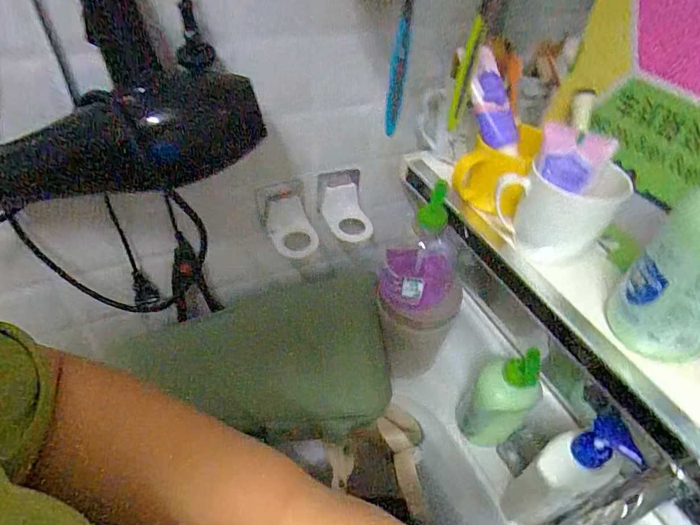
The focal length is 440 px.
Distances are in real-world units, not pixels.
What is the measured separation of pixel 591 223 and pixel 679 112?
9.8 cm

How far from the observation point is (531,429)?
21.78 inches

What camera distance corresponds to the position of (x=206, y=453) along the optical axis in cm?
29.3

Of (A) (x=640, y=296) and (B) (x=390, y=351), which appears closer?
(A) (x=640, y=296)

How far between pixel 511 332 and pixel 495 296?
2.26 inches

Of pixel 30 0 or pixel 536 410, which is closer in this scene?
pixel 30 0

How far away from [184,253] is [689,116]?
19.18 inches

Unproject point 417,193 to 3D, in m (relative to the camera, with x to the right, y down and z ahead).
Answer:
(0.081, -0.083, 0.529)

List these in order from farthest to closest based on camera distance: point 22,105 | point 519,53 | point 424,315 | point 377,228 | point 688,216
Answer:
point 377,228 → point 424,315 → point 519,53 → point 22,105 → point 688,216

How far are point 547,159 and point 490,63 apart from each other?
0.435ft

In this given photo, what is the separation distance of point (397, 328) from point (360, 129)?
0.819ft

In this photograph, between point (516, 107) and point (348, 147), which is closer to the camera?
point (516, 107)

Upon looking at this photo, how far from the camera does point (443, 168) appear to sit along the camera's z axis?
21.33 inches

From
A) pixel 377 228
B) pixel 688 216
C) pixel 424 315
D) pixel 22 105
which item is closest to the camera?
pixel 688 216

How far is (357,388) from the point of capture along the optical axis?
57.9cm

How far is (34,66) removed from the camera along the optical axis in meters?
0.344

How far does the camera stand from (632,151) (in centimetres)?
37.7

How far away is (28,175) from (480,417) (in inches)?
20.09

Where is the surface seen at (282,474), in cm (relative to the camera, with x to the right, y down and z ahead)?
(-4.5, 14.1, 29.0)

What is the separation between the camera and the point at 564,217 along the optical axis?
0.378m

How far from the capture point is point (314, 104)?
0.444 m

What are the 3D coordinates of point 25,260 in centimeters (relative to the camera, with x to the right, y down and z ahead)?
(-31.4, -0.2, 41.9)

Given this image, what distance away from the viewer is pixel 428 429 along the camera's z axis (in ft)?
2.002
